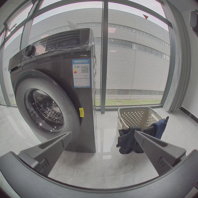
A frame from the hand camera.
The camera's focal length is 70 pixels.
I'd like to know the distance between the washer near column 63, row 77 and the blue garment near column 160, row 127. (in cm) Just the number.
Answer: 66.5
More than 60 cm between the camera and the black garment near column 128, row 140? Write 1 for yes and 0 for no.
Answer: 0
What's the distance to the point at column 72, row 70 from the camera position? (in cm) Just the number.
Answer: 23.2
